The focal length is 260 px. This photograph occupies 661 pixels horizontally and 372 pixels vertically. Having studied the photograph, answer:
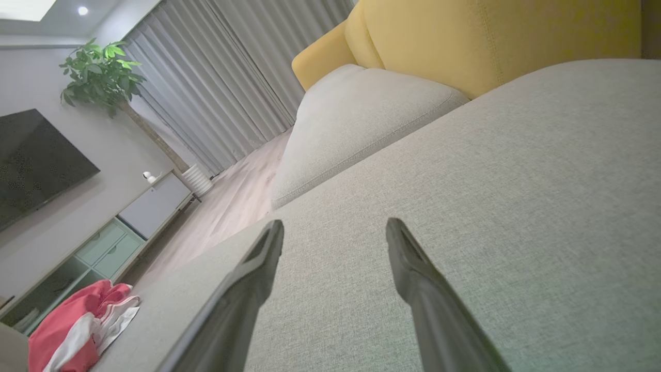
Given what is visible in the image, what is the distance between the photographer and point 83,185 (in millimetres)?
2280

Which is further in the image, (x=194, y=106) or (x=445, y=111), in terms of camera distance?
(x=194, y=106)

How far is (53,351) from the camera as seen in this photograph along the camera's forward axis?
1.239 ft

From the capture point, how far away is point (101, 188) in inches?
95.30

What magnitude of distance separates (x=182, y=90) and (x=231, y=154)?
1071 millimetres

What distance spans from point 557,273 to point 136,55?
4.589 m

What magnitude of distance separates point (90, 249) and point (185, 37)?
2836mm

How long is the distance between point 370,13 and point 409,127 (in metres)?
0.959

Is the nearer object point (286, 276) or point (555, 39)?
point (286, 276)

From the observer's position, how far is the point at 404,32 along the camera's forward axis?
2.711 feet

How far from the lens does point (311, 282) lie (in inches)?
9.87

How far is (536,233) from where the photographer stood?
0.565 feet

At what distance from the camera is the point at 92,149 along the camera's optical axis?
8.234 feet

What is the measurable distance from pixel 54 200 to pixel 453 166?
117.71 inches

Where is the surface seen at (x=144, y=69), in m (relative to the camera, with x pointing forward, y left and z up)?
(3.327, 2.513, 1.848)

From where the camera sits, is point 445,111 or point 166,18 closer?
point 445,111

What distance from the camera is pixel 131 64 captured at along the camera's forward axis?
9.226 feet

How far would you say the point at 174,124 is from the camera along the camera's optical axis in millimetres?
3702

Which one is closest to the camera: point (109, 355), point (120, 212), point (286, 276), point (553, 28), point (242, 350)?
point (242, 350)

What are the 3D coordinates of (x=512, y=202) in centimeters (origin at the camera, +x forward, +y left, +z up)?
(20.1, -14.5, 0.3)

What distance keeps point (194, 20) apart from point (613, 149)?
163.38 inches

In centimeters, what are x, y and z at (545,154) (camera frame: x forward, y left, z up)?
(21.9, -19.0, 4.6)

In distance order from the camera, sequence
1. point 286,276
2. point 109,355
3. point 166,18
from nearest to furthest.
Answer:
point 286,276, point 109,355, point 166,18
